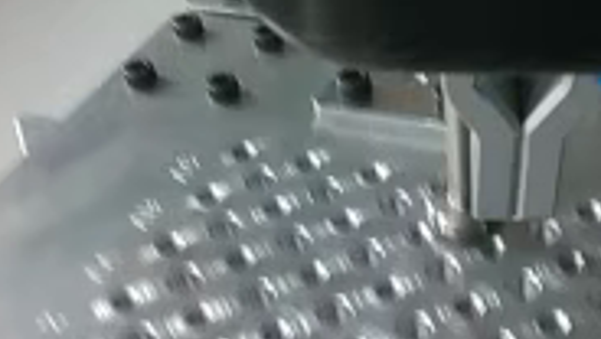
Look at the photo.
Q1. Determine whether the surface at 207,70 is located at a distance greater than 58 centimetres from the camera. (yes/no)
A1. no

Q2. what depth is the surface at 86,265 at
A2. approx. 26.1 centimetres

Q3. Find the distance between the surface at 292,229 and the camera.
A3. approx. 26.0 centimetres

